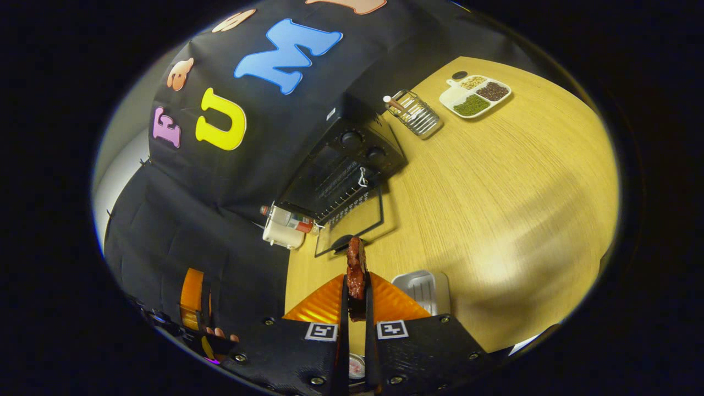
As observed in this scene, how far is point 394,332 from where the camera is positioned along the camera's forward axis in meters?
0.056

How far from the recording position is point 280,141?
0.667 meters

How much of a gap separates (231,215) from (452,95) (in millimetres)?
1247

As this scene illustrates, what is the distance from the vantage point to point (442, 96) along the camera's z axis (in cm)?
32.2

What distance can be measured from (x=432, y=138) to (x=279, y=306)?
1.359 metres

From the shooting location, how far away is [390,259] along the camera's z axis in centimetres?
29.8

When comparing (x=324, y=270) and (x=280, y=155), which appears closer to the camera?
(x=324, y=270)

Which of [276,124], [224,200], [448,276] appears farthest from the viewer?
[224,200]

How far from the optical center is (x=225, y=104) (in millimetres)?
480

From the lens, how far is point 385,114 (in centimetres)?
56.6

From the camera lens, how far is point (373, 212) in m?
0.343

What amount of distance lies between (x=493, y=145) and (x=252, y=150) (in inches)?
33.71

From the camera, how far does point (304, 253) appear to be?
2.127ft

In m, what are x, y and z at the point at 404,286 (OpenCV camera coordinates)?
(0.075, 0.141, 0.227)

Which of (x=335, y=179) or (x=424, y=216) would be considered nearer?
(x=424, y=216)

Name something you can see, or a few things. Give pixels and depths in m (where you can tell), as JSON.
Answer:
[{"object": "wire rack", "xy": [415, 113]}, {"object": "table", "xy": [495, 181], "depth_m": 0.190}, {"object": "empty white tray", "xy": [421, 286], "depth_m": 0.212}]

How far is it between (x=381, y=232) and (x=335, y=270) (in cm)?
18.4

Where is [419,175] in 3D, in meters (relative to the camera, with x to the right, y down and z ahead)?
(0.130, -0.059, 0.329)
